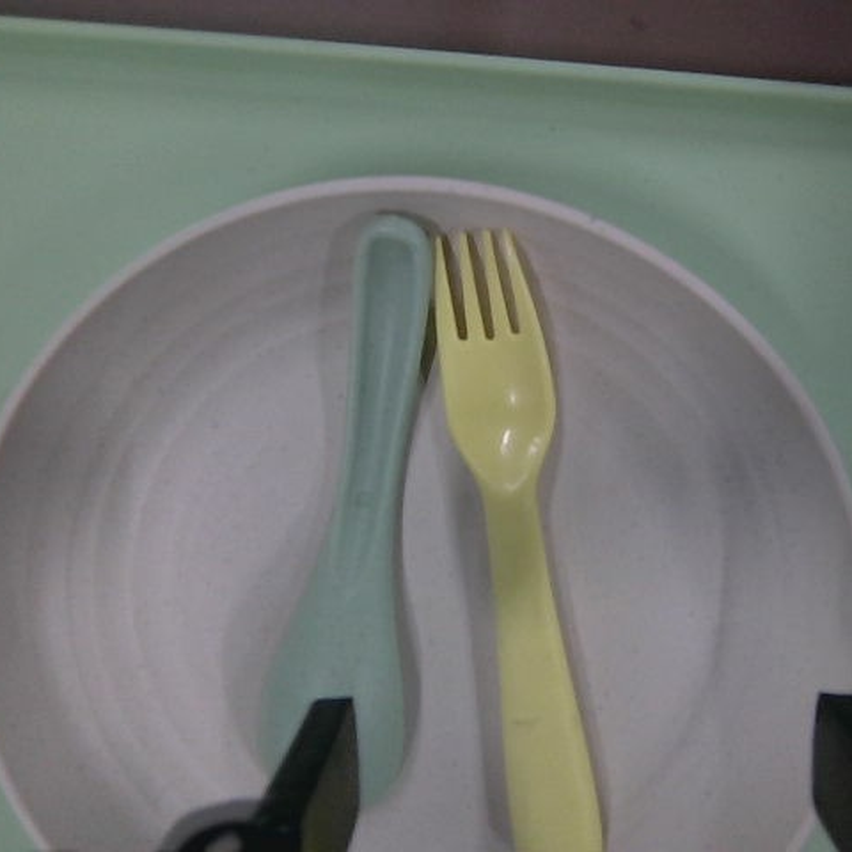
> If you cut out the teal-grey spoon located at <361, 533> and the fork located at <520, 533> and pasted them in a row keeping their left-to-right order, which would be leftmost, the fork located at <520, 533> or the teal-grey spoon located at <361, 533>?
the teal-grey spoon
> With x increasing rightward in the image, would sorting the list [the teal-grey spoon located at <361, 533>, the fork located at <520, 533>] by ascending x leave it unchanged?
yes
